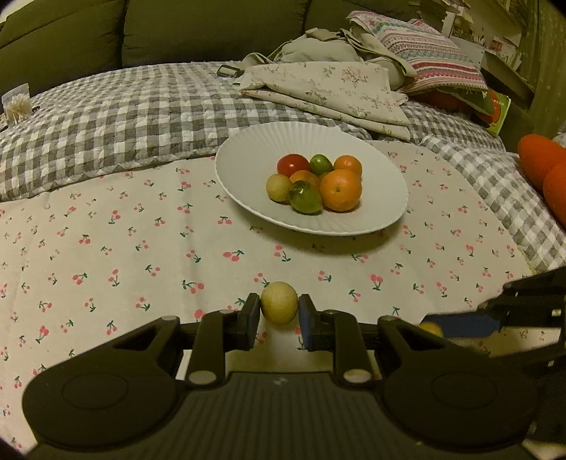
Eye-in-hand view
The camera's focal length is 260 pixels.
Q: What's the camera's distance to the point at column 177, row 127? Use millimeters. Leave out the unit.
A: 302
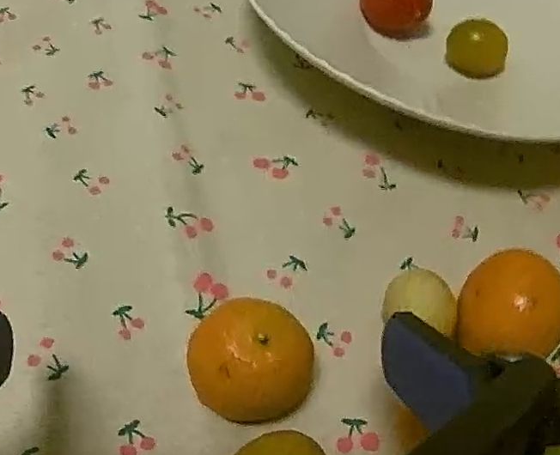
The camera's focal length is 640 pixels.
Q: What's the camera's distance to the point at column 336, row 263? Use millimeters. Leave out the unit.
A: 228
